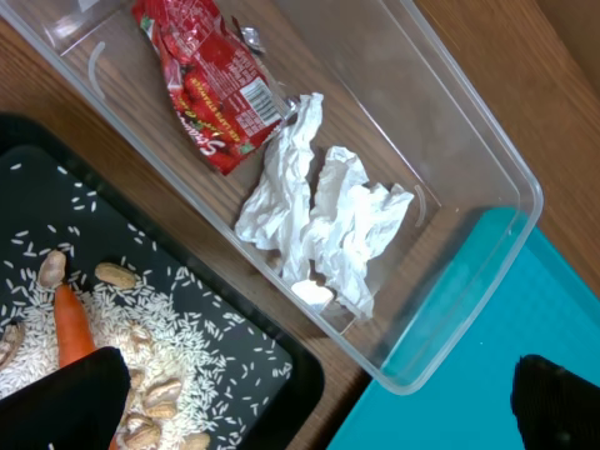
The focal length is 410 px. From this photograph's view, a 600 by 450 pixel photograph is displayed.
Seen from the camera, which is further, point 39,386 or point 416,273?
point 416,273

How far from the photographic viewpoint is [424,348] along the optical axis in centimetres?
26.8

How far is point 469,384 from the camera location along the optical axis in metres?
0.378

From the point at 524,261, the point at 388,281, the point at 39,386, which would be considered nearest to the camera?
the point at 39,386

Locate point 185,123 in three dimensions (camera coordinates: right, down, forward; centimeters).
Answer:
(-7.5, -6.7, 27.2)

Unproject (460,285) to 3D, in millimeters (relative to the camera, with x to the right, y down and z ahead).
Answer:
(143, 54, 354)

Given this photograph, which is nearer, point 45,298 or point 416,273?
point 45,298

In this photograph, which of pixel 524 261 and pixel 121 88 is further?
pixel 524 261

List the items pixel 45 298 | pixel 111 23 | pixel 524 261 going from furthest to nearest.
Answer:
pixel 524 261
pixel 111 23
pixel 45 298

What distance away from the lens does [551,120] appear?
1.418 ft

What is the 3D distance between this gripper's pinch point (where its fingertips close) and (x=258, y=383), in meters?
0.235

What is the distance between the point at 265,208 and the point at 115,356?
217 mm

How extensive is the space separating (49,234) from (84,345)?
0.246 feet

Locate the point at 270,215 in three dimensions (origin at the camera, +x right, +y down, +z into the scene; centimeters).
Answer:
(-2.1, -0.7, 30.2)

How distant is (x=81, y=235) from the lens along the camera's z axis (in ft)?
0.898

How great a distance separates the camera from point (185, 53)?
0.908 feet

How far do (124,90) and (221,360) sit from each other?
0.204 meters

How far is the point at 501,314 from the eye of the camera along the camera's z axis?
15.52 inches

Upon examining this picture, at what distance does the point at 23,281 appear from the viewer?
0.260 m

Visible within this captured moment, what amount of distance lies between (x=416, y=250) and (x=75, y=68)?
29.9 cm

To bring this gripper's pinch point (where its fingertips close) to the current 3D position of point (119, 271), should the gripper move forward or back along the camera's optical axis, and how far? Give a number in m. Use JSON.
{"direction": "forward", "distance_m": 0.181}

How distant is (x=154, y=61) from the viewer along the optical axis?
0.291 meters

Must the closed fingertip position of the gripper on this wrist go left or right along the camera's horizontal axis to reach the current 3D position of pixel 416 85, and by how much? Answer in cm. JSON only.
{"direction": "right", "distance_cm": 8.1}

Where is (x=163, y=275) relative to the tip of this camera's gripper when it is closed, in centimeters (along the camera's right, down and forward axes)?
(-10.0, 0.2, 19.5)

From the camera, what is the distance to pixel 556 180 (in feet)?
1.416

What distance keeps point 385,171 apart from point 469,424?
25.4 centimetres

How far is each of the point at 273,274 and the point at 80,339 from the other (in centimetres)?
12.5
